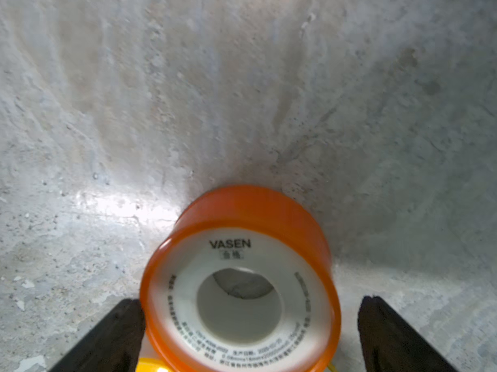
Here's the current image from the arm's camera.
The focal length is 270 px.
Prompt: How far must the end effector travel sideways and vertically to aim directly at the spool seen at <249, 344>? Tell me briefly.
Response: Needs 0.1 cm right and 1.3 cm down to point at the spool seen at <249, 344>.

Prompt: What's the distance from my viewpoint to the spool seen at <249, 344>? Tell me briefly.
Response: Its depth is about 9.9 cm.

